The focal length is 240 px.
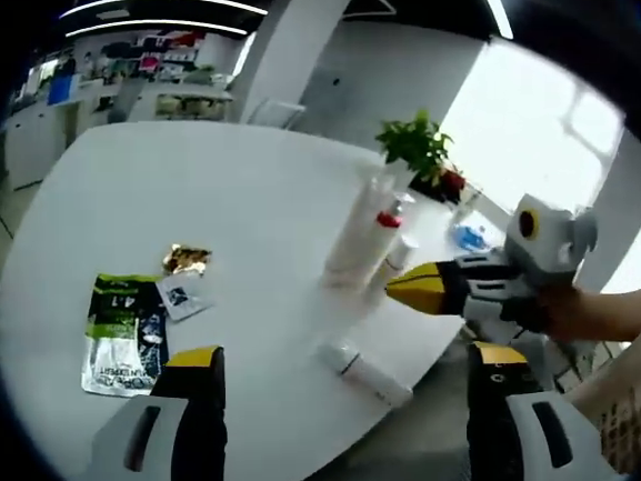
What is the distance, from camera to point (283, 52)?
192.5cm

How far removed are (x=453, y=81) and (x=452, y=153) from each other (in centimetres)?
81.8

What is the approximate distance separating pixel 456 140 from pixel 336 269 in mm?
2240

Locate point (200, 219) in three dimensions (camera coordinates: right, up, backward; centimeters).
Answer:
(-21.0, 3.8, -37.2)

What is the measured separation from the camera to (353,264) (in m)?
0.346

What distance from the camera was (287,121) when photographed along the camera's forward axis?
133.3cm

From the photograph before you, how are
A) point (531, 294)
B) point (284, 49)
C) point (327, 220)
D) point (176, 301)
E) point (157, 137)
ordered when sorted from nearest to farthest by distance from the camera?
1. point (531, 294)
2. point (176, 301)
3. point (327, 220)
4. point (157, 137)
5. point (284, 49)

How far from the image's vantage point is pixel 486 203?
171.5 cm

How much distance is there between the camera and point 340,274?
0.345 m

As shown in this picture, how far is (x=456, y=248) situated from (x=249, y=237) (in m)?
0.640

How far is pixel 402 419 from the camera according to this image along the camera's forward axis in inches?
8.92

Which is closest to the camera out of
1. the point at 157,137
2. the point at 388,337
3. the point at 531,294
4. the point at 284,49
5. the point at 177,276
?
the point at 531,294

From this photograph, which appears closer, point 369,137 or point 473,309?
point 473,309

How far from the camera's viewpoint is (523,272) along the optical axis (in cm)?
14.3

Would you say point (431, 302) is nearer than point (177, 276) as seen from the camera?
Yes

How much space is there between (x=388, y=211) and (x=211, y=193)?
350mm

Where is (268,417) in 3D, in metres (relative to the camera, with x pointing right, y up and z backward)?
(-0.055, -0.169, -0.176)

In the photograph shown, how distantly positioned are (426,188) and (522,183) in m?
1.325

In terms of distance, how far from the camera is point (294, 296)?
1.045ft

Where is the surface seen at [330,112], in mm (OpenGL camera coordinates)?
(105, 1684, -2779)

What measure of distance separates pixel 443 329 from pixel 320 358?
243 mm

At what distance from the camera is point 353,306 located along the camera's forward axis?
339 mm
